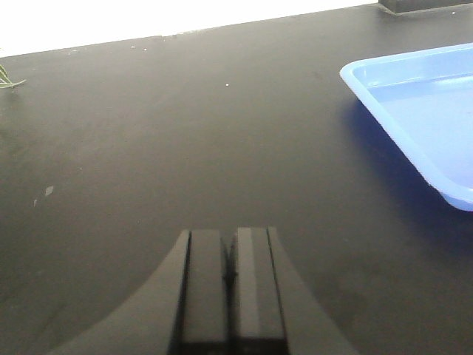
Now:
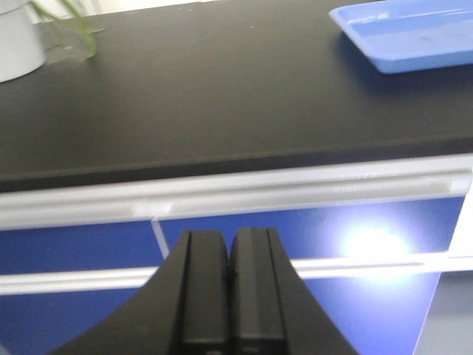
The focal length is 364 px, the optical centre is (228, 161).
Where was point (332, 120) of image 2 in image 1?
out of view
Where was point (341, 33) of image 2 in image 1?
[357, 102]
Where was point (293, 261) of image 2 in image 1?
out of view
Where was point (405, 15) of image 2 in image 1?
[447, 74]
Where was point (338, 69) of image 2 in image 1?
[372, 190]
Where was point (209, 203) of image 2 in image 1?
out of view
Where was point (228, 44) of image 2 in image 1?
[192, 117]
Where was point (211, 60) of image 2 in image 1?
[166, 153]
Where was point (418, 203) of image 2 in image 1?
out of view
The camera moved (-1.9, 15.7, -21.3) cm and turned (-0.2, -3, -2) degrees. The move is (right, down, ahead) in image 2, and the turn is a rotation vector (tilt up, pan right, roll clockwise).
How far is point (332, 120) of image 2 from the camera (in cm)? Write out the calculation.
Match in image 1: out of view, so can't triangulate
Depth: about 41.2 cm
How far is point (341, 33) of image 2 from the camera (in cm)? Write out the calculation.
Match in image 1: (357, 102)
Lens distortion: small
With the camera's turn undone = (357, 102) rotated by (0.2, 3, 2) degrees = (381, 104)
Shift in y = 104 - 33 = 71 px
Pixels from centre = 104 - 161 = -57 px
Depth = (focal length * move down - pixels from centre * move ahead) / shift = (364 * 15.7 - (-57) * (-21.3)) / 71 = (5714.8 - 1214.1) / 71 = 4500.7 / 71 = 63.4 cm
